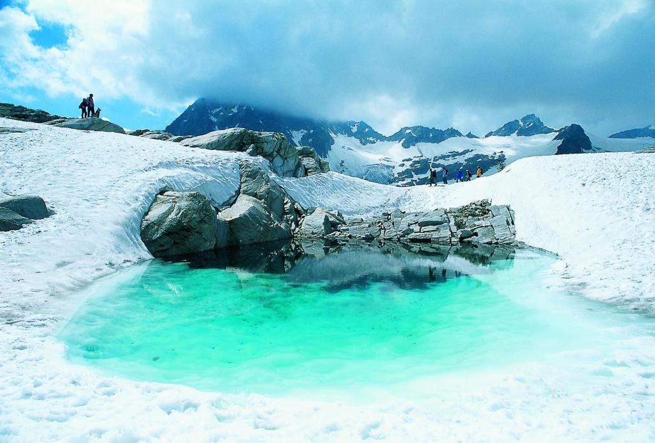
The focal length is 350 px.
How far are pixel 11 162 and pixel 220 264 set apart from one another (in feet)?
41.1

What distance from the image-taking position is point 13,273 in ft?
32.7

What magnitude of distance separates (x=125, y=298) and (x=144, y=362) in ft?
15.0

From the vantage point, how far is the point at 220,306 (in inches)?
419

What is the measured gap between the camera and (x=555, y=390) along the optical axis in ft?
16.6

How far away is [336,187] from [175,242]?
75.9 feet

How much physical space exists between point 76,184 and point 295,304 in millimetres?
14214

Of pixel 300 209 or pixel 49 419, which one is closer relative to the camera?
pixel 49 419

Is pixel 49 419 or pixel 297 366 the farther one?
pixel 297 366

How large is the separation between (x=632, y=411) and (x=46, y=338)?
976 cm

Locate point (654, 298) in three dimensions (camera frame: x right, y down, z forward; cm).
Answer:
(872, 206, 922)

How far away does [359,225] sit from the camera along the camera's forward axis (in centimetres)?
3039

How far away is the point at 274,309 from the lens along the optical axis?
1060 cm

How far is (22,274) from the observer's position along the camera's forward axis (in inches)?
394

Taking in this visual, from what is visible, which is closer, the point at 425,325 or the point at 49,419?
the point at 49,419

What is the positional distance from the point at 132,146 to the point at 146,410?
2479 cm

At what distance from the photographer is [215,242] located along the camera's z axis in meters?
20.8

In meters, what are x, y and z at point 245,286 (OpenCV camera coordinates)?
(-3.13, 2.47, 13.12)

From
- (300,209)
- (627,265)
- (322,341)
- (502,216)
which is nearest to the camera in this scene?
(322,341)

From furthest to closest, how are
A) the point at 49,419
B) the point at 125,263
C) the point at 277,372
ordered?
1. the point at 125,263
2. the point at 277,372
3. the point at 49,419

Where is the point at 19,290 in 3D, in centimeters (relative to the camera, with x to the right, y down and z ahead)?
(-802, 179, 898)

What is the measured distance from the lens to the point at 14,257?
1077 centimetres

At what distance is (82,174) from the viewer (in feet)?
61.5
